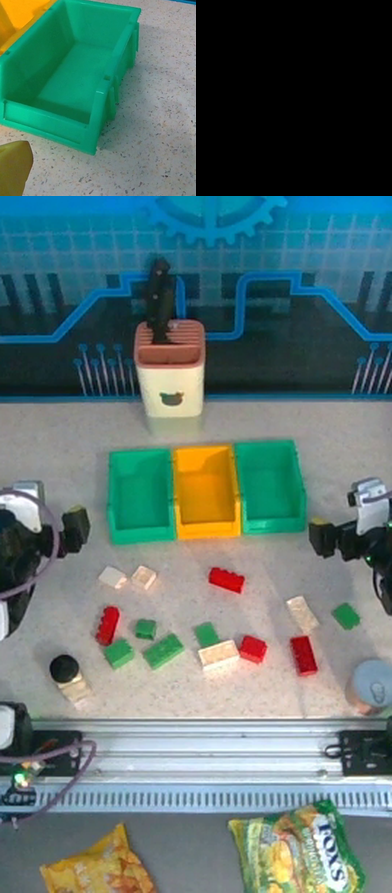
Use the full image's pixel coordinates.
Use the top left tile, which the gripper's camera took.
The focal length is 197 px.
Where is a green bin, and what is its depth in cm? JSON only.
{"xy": [65, 81], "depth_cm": 27.8}
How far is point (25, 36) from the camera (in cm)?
22.4
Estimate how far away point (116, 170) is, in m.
0.205
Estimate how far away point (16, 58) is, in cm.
21.2
